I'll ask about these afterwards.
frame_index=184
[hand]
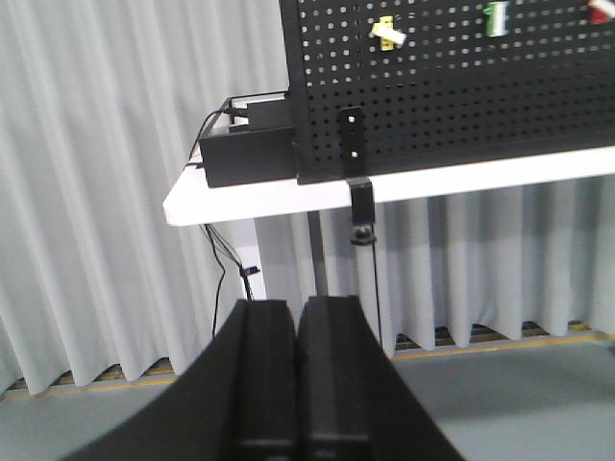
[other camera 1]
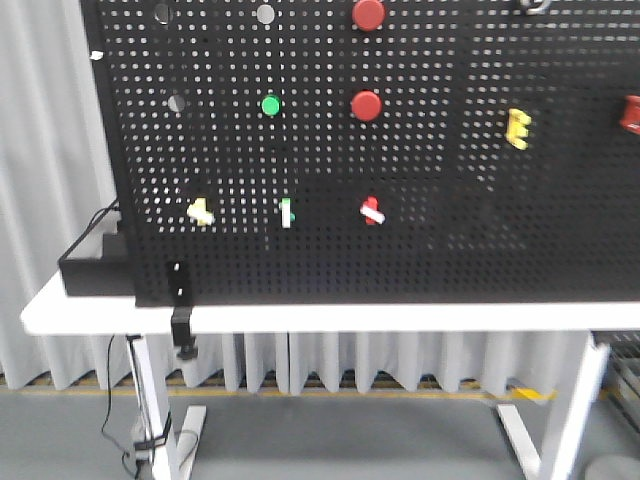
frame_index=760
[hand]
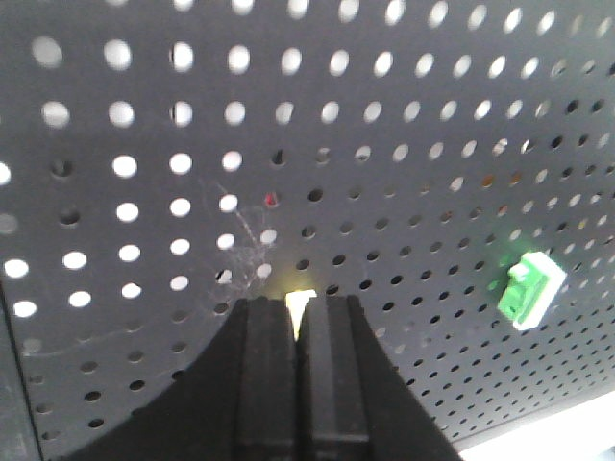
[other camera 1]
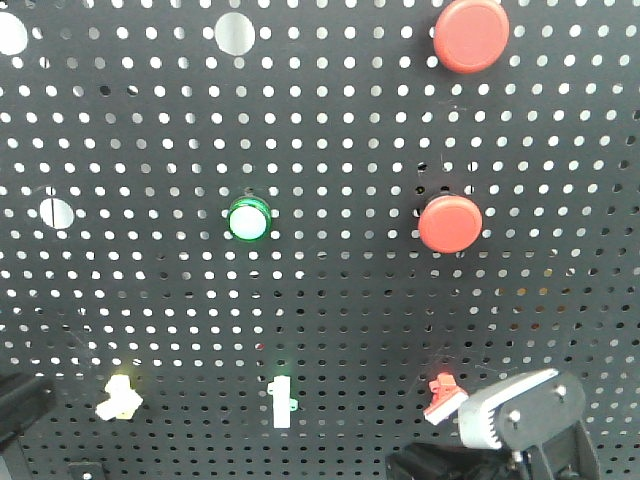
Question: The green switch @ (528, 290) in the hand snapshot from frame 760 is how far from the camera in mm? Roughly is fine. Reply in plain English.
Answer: Measured from the camera, the green switch @ (528, 290) in the hand snapshot from frame 760 is 236 millimeters away.

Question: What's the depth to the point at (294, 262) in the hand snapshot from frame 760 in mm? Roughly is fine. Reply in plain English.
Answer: Along the camera's viewing axis, the point at (294, 262) in the hand snapshot from frame 760 is 187 millimeters out.

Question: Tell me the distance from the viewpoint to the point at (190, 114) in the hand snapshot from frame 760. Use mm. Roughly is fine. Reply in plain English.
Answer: The camera is separated from the point at (190, 114) in the hand snapshot from frame 760 by 141 millimeters.

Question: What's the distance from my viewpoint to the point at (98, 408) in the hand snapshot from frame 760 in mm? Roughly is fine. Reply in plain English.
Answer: In camera coordinates, the point at (98, 408) in the hand snapshot from frame 760 has a depth of 187 millimeters.

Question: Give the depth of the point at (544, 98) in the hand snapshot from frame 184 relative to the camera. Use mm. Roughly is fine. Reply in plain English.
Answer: The camera is separated from the point at (544, 98) in the hand snapshot from frame 184 by 603 millimeters.

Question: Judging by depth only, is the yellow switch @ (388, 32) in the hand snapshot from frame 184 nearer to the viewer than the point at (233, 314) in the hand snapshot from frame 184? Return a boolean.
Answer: false

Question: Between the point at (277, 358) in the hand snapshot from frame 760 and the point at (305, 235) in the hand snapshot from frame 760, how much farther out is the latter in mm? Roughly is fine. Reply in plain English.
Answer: Relative to the camera, the point at (305, 235) in the hand snapshot from frame 760 is deeper than the point at (277, 358) in the hand snapshot from frame 760 by 97 millimeters.

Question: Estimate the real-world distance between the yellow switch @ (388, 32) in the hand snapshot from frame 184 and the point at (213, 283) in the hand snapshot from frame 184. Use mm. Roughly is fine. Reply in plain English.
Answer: The distance separating the yellow switch @ (388, 32) in the hand snapshot from frame 184 and the point at (213, 283) in the hand snapshot from frame 184 is roughly 1114 millimeters.

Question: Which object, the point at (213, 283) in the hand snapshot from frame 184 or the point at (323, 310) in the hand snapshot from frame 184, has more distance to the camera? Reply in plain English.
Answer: Of the point at (213, 283) in the hand snapshot from frame 184 and the point at (323, 310) in the hand snapshot from frame 184, the one farther from the camera is the point at (213, 283) in the hand snapshot from frame 184.

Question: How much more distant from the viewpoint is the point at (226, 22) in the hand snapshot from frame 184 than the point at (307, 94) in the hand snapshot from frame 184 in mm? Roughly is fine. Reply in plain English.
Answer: The additional distance from the camera to the point at (226, 22) in the hand snapshot from frame 184, beyond the point at (307, 94) in the hand snapshot from frame 184, is 659 millimeters.

